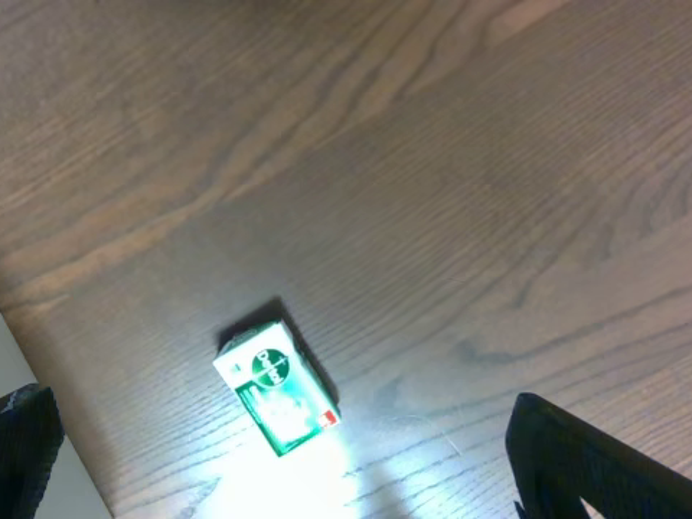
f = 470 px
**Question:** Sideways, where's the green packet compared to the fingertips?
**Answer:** The sideways correction needed to align the end effector with the green packet is 0.008 m left.

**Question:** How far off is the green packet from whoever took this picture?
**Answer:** From the look of it, the green packet is 0.328 m from the camera.

